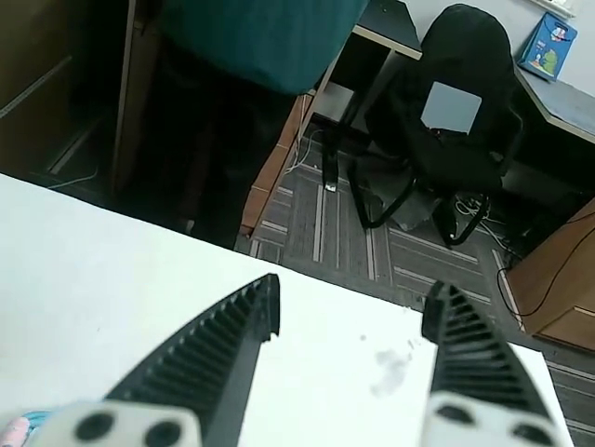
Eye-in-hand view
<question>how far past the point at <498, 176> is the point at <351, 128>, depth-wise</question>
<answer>47 cm farther.</answer>
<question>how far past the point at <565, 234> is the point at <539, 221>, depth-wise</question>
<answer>54 cm farther.</answer>
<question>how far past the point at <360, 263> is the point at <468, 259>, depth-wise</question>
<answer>38 cm farther.</answer>
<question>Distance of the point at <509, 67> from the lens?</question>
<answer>The point at <509, 67> sits about 215 cm away.</answer>
